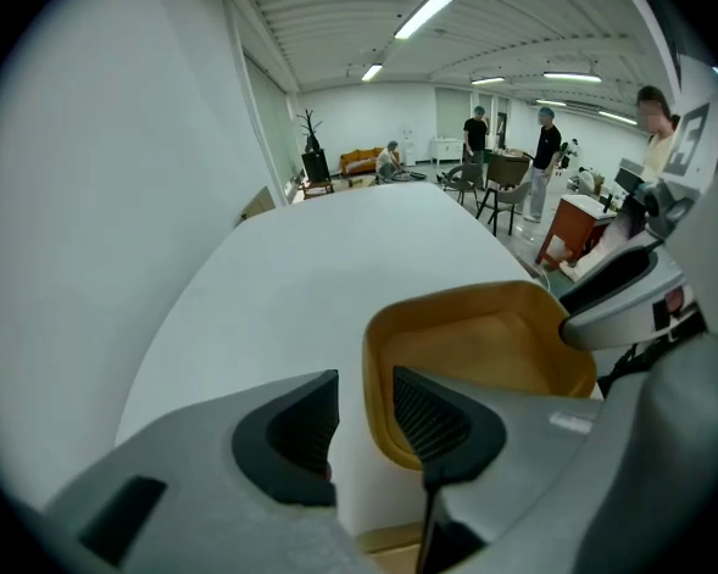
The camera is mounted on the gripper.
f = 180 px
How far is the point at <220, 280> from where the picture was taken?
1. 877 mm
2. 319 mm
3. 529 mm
2
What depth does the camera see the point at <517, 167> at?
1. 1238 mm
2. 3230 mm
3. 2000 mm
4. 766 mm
1
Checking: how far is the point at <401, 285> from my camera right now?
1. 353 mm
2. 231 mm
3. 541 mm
2
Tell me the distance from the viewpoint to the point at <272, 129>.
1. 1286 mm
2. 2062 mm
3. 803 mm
2
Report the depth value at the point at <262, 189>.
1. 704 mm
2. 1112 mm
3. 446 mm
2
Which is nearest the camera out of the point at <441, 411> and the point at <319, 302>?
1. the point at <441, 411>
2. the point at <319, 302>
1
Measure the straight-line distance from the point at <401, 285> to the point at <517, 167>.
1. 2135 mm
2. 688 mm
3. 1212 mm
1
